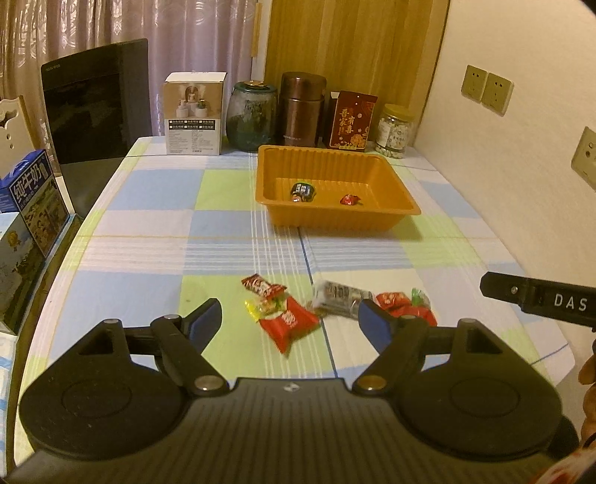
> Report the depth value at the spot at (403, 85).
0.685 metres.
> What's the distance to the spot at (475, 203) from the camera position?
0.589 metres.
> What's the camera's distance to the spot at (408, 33)?
0.573 metres.
> How far from the camera would you say the spot at (271, 98) is?
0.588 metres.
> Which is the far one, the spot at (488, 431) or the spot at (288, 266)?
The spot at (288, 266).
> What's the depth to the spot at (314, 285)?
0.350 metres.
